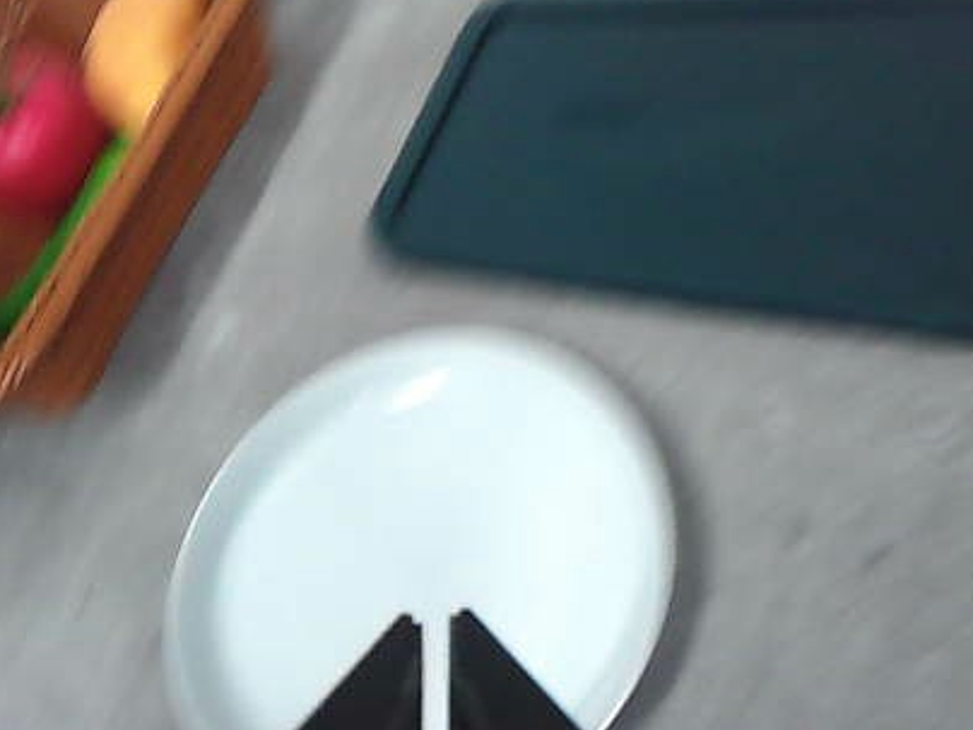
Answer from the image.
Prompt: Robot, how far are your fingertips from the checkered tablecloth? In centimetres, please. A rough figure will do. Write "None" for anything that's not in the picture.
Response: None

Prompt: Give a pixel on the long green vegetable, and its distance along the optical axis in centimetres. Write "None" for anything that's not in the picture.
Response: <30, 283>, 50 centimetres

